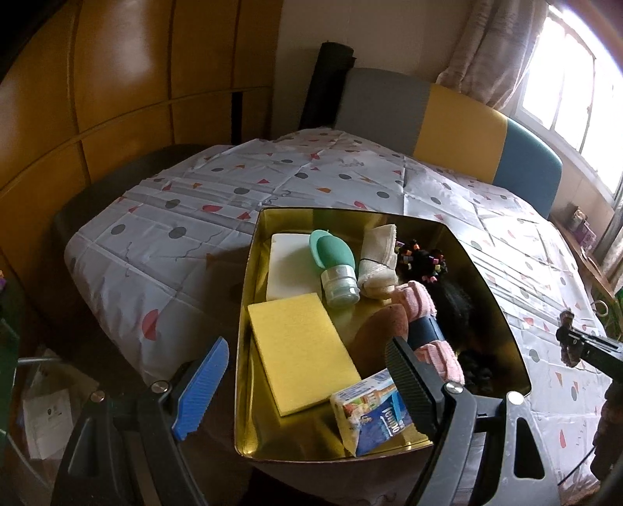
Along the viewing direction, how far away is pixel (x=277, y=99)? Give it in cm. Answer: about 119.7 cm
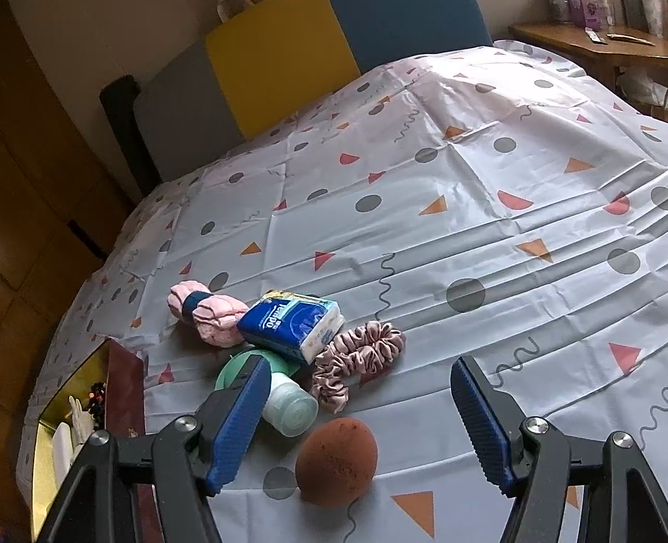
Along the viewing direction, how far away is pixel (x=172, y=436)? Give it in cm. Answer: about 6.7 cm
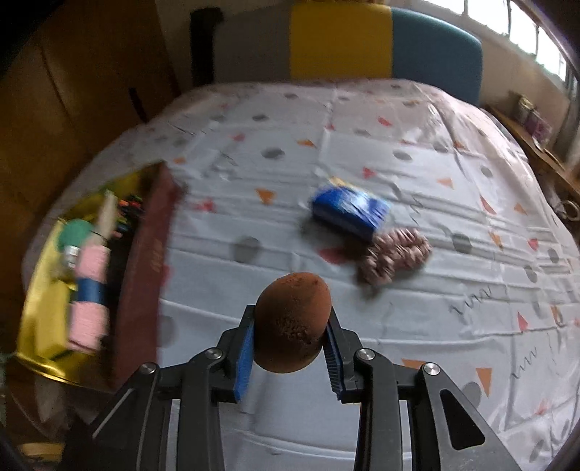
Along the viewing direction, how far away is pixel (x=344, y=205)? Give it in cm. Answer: about 20.5 cm
